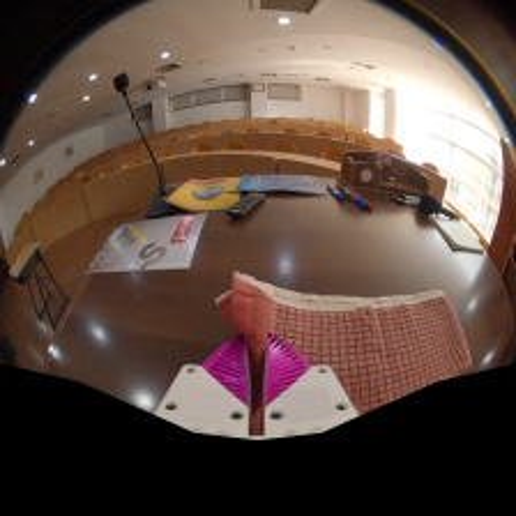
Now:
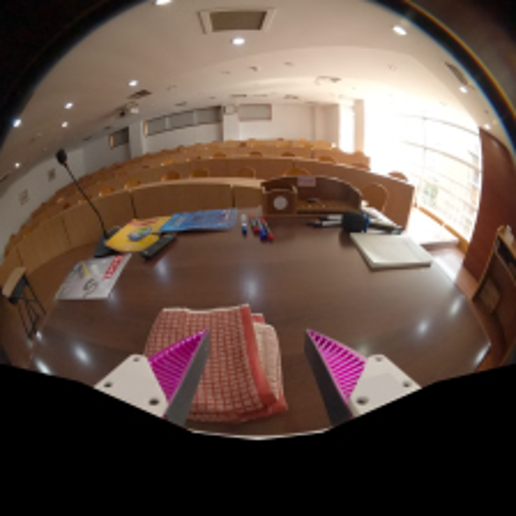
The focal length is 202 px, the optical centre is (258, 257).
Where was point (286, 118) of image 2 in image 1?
[316, 99]
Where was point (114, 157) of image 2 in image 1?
[136, 133]
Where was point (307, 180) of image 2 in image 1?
[383, 158]
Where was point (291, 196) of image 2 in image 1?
[376, 171]
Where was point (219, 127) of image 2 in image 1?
[247, 105]
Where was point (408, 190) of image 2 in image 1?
[442, 182]
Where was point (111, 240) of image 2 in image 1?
[172, 198]
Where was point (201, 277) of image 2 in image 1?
[323, 242]
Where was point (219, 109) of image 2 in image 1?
[247, 87]
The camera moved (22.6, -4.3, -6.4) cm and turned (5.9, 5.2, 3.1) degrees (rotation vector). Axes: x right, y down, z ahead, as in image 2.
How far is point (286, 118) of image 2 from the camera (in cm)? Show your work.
Match in image 1: (316, 99)
Lens distortion: too large to triangulate
Depth by eye ≈ 577.0 cm
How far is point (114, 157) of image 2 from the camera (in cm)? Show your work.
Match in image 1: (136, 133)
Lens distortion: too large to triangulate
Depth by eye ≈ 548.4 cm
